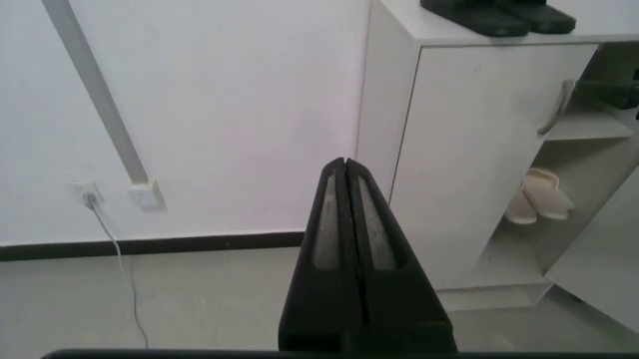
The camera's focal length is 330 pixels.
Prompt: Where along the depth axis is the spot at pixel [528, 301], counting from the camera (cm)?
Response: 107.7

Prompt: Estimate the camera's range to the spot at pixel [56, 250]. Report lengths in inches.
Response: 41.8

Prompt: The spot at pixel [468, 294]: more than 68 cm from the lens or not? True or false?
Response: true

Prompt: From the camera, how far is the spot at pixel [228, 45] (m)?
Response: 0.721

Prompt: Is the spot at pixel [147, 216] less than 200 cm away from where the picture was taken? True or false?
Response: true

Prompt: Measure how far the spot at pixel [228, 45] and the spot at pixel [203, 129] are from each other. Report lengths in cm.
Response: 22.9

